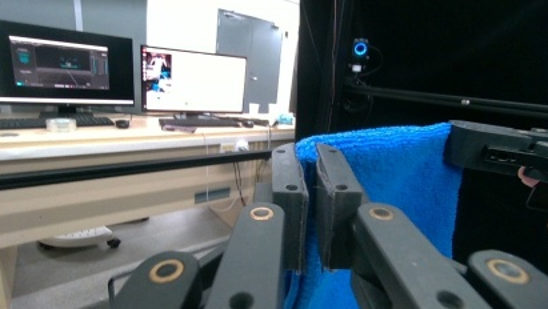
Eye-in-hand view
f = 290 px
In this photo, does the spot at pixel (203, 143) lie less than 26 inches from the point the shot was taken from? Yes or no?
No.
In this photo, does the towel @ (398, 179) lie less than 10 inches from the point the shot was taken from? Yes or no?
Yes.
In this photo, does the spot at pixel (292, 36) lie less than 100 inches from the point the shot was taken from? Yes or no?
No.
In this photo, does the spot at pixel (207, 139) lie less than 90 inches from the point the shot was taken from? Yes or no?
Yes.
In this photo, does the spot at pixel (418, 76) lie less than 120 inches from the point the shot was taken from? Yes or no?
Yes.
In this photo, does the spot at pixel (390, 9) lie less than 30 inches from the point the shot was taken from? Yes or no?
No.
